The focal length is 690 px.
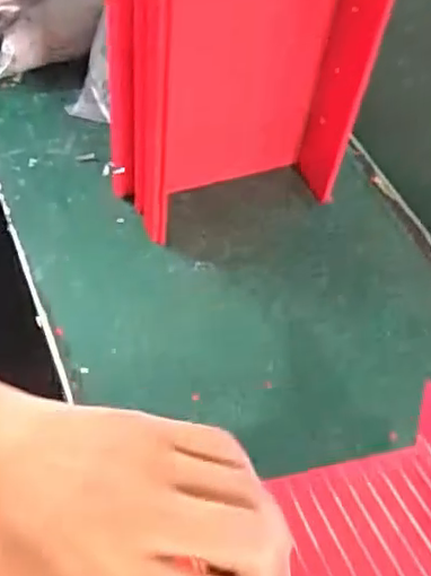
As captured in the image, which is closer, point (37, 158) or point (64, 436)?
point (64, 436)

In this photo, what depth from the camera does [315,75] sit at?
0.440 meters

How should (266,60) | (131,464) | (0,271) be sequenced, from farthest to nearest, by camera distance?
(0,271)
(266,60)
(131,464)

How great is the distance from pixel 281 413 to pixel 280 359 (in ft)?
0.117

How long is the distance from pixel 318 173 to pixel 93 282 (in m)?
0.185

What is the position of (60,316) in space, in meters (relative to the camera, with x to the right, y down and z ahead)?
(-0.103, 0.019, 0.453)

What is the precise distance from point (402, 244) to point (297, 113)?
124 mm

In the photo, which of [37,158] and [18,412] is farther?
[37,158]

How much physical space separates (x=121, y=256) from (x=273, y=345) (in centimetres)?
12.2

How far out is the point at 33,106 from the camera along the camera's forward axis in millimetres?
567

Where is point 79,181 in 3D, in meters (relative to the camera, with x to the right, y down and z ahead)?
(-0.105, -0.082, 0.523)

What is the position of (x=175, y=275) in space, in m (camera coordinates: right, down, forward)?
(-0.028, -0.009, 0.474)

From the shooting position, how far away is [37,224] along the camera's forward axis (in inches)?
19.81

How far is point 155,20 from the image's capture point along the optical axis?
1.225 feet

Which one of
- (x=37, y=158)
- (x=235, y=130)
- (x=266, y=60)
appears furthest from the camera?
(x=37, y=158)

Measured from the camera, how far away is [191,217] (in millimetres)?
516

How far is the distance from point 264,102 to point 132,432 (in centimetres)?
26.9

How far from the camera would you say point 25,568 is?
9.41 inches

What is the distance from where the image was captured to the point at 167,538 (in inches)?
9.25

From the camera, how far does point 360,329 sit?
1.533 ft

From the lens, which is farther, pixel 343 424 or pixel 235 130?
pixel 235 130

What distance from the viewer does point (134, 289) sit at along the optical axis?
1.529 ft

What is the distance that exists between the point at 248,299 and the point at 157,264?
6.7 cm
